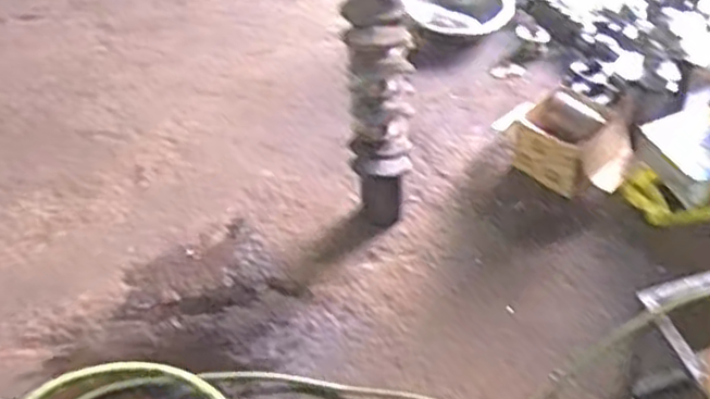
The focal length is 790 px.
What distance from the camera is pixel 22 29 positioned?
250.9 cm

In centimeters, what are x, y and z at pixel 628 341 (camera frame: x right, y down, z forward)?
(50.0, 25.7, 141.8)

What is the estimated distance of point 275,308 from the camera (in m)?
1.82

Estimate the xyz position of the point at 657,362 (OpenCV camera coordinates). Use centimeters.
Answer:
(62.4, 33.4, 160.5)

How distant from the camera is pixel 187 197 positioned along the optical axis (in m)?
2.06

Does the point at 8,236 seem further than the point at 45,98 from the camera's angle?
No

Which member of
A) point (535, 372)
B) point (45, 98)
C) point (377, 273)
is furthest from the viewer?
point (45, 98)

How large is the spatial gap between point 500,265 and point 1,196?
122.5 centimetres

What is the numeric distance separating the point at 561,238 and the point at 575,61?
0.70 m

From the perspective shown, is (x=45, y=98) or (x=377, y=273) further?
(x=45, y=98)

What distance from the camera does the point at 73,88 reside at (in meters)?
2.25

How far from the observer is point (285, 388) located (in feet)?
5.48

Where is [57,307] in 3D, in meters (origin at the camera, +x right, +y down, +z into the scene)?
(-0.648, 0.231, 1.813)

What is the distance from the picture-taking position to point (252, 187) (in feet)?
6.78

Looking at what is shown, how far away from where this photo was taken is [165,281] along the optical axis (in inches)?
74.58

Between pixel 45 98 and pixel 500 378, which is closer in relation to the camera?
pixel 500 378

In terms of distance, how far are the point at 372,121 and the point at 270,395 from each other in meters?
0.60

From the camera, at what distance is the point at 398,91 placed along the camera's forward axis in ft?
5.51

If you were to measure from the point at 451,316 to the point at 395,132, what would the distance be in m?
0.44

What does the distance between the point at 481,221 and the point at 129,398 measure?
907 millimetres

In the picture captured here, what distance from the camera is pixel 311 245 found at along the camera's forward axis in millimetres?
1958

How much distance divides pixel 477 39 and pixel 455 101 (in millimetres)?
258

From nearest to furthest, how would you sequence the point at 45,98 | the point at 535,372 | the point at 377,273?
1. the point at 535,372
2. the point at 377,273
3. the point at 45,98
